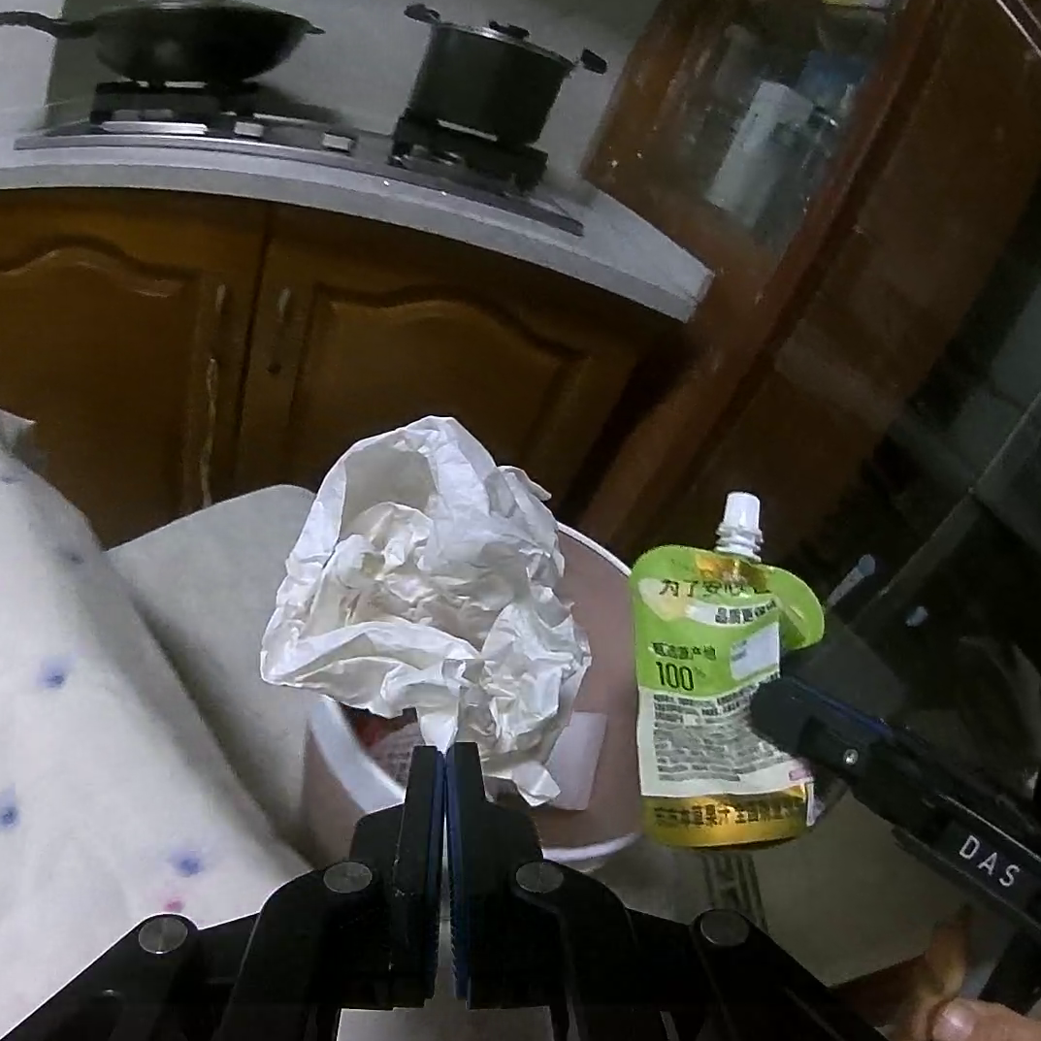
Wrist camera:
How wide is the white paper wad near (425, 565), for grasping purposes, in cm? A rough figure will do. 8cm
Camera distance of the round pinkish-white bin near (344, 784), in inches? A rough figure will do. 9in
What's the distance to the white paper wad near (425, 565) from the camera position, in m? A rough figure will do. 0.14m
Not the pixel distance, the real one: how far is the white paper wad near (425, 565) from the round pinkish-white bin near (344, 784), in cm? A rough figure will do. 14cm
